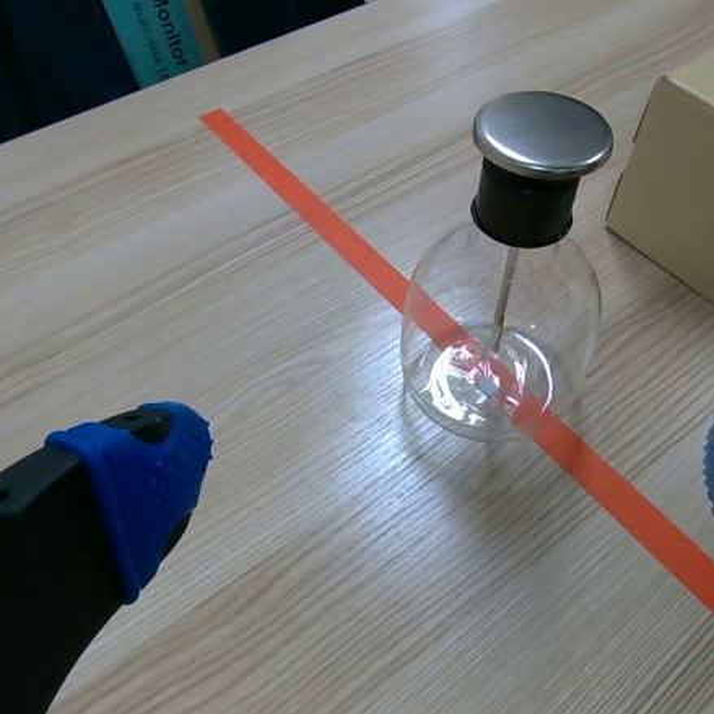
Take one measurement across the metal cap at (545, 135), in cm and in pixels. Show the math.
Actual size ~ 4.8 cm
Edges: (474, 135), (612, 135)
Size in pixels = 612 - 474 = 138 px
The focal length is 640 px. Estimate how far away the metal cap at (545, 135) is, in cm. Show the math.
Depth = focal length * actual size / size in pixels = 640 * 4.8 / 138 = 22.3 cm
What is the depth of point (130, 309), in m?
0.377
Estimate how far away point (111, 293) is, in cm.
38.5
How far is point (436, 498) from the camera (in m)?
0.314
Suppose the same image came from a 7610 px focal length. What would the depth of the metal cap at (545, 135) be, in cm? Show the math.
Depth = focal length * actual size / size in pixels = 7610 * 4.8 / 138 = 264.7 cm
